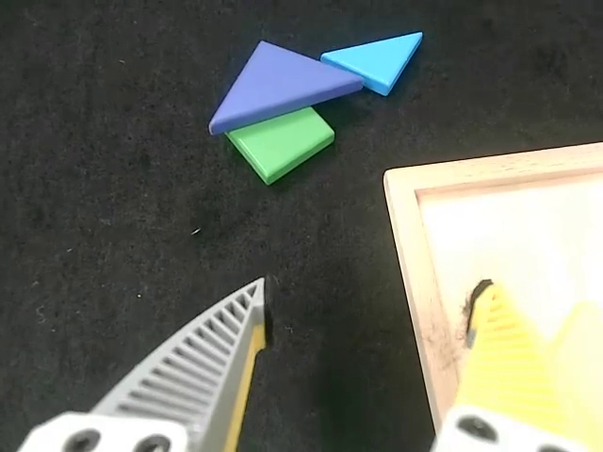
[request] Tell me the distance from the camera to the purple triangle near <278, 85>.
[A] 361 mm
[B] 82 mm
[C] 759 mm
[D] 172 mm
[reply] D
[request] As seen in the photo, which lies farther from the camera: the point at <109, 125> or the square wooden tray near <410, 245>?
[A] the square wooden tray near <410, 245>
[B] the point at <109, 125>
[reply] B
[request] Please report the distance between the lens and the black table near <114, 236>.
[A] 171 mm
[B] 349 mm
[reply] A
[request] For this image, determine the depth of the point at <154, 197>.
[A] 343 mm
[B] 177 mm
[reply] B
[request] is the point at <452, 133> further away than 100 mm from cam
[A] No
[B] Yes
[reply] B
[request] Estimate the camera's range to the blue triangle near <377, 61>.
[A] 185 mm
[B] 39 mm
[C] 84 mm
[reply] A
[request] Quick check: how far is the purple triangle near <278, 85> from the green square near <281, 141>?
[reply] 23 mm
